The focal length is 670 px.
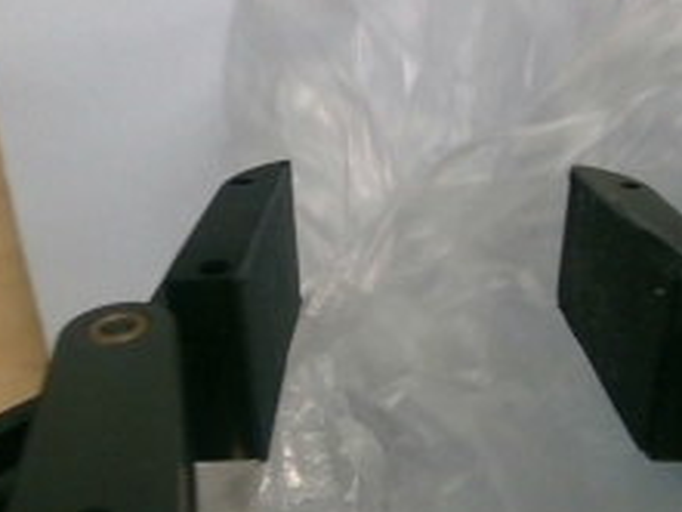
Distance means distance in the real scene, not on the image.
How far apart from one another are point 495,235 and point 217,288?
0.119m

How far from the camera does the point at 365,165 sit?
0.201 m

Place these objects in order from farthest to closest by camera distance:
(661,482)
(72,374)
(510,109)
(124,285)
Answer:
1. (510,109)
2. (124,285)
3. (661,482)
4. (72,374)

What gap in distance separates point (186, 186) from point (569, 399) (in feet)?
0.408

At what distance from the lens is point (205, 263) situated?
0.084m

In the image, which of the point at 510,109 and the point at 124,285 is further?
the point at 510,109

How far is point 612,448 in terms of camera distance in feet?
0.511

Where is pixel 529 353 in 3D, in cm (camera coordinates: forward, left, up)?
(16.8, -4.8, -2.5)

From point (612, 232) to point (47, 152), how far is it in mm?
176

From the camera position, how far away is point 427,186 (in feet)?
0.642

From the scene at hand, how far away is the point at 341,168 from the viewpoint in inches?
7.83

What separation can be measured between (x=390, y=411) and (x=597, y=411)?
0.050 m

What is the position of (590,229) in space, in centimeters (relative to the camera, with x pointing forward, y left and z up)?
(10.0, -3.8, 0.4)

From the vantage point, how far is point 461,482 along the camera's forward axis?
0.505 feet

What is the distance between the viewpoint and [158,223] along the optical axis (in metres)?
0.198

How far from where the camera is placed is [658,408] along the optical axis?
0.082m

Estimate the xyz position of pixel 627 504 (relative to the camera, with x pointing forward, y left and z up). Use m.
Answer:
(0.151, -0.066, -0.057)

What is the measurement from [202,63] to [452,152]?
0.093 metres

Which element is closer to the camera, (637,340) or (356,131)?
(637,340)

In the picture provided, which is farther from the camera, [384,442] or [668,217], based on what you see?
[384,442]

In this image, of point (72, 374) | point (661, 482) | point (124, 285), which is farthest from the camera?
point (124, 285)

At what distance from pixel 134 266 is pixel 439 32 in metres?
0.130

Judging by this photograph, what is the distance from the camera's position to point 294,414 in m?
0.166
